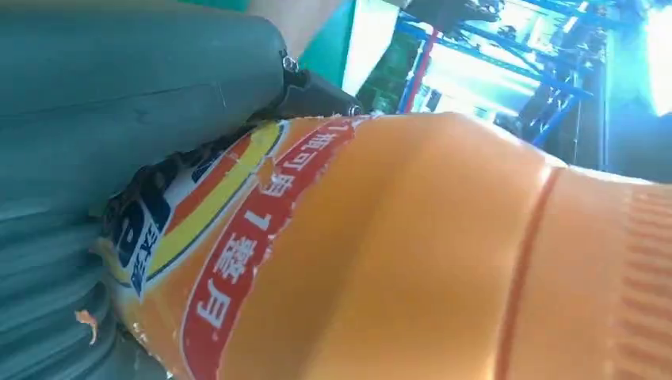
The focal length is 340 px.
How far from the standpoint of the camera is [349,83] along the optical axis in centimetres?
118.4
